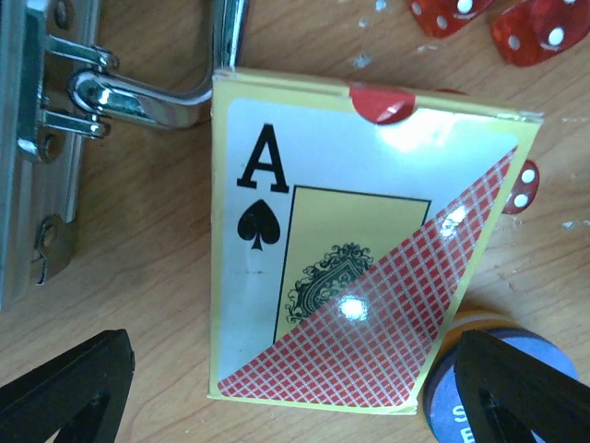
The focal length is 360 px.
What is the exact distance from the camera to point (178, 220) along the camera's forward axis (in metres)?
0.11

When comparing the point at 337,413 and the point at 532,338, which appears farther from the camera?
the point at 337,413

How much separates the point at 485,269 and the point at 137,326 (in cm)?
11.9

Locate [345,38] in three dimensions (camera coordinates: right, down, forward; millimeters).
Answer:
(15, -52, 102)

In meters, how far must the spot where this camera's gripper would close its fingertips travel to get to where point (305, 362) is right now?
0.005

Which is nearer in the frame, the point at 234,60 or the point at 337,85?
the point at 337,85

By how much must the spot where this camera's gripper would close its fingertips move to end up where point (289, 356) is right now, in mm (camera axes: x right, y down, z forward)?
(-1, 1, 1)

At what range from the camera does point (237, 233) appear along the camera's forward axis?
79 mm

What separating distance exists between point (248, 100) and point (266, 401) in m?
0.08

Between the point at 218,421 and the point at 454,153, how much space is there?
0.12 metres

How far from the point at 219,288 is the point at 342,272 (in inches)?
1.16

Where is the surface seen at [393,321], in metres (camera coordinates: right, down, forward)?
(0.026, 0.025, 0.091)

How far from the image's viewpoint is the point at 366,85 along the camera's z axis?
6.9cm

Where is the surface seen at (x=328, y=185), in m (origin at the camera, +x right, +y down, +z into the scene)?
(0.008, -0.008, 0.073)

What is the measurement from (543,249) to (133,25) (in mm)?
145

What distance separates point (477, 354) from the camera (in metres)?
0.08

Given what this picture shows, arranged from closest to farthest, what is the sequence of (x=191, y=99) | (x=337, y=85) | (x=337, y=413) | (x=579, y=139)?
(x=337, y=85) → (x=191, y=99) → (x=579, y=139) → (x=337, y=413)

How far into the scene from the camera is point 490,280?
0.12 metres

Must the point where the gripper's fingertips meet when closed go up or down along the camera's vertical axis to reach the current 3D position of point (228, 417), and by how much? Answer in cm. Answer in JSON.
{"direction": "down", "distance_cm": 3.7}

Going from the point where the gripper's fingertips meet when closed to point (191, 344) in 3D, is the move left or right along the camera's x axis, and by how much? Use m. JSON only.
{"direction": "left", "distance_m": 0.035}

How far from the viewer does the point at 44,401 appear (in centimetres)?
6.4

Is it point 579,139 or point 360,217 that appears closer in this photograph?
point 360,217

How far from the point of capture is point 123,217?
0.11 meters

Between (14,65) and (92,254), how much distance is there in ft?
0.20

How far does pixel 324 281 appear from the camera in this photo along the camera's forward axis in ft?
0.28

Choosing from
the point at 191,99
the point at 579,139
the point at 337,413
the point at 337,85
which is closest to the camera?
the point at 337,85

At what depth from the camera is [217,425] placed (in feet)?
0.43
